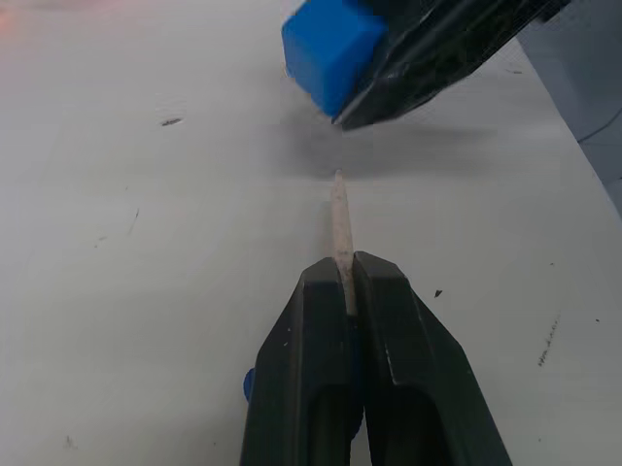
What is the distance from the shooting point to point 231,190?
136mm

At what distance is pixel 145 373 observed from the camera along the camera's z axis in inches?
4.00

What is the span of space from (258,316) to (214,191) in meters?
0.050

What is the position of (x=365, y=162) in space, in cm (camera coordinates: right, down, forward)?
(2.0, -2.6, 14.3)

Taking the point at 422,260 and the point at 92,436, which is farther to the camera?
the point at 422,260

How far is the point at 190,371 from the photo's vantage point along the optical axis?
102 mm

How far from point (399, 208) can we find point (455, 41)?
53 millimetres

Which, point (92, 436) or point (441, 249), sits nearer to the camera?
point (92, 436)

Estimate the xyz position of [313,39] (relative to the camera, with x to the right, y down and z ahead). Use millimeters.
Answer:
(1, -55, 109)

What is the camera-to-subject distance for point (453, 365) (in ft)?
0.204

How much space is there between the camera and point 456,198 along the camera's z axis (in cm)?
13.5

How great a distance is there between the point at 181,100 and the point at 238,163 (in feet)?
0.160

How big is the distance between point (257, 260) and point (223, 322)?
0.071 ft

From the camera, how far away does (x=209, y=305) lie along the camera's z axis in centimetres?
11.2

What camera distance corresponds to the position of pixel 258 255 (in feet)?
0.396

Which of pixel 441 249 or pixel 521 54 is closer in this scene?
pixel 441 249

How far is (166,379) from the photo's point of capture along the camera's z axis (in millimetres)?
101
